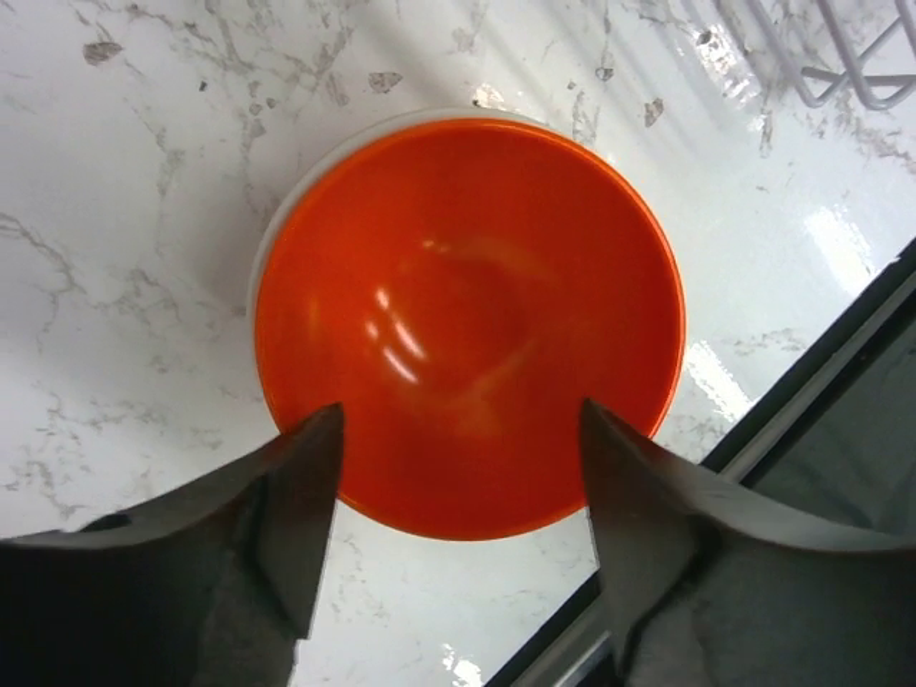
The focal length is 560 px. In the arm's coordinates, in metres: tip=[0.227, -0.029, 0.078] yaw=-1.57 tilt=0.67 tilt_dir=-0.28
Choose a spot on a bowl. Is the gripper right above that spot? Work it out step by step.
Bowl: pixel (463, 278)
Going straight down, the gripper lands at: (434, 371)
Error right in the image: about 0.011 m
Error up in the image: about 0.031 m
Image right, in the arm's axes = (cos(yaw), sin(yaw)) = (cos(-1.57), sin(-1.57)) = (0.001, -1.000)
Image up, in the arm's axes = (-sin(yaw), cos(yaw)) = (1.000, 0.001)
Move = error right * image right + error up * image up = 0.011 * (0.001, -1.000) + 0.031 * (1.000, 0.001) = (0.031, -0.011) m
Goal = tip + move = (0.227, -0.029) + (0.031, -0.011) = (0.258, -0.040) m
Distance to move = sqrt(0.031^2 + (-0.011)^2) = 0.033 m
Lined up (within 0.02 m)? 0.033 >= 0.02, so no
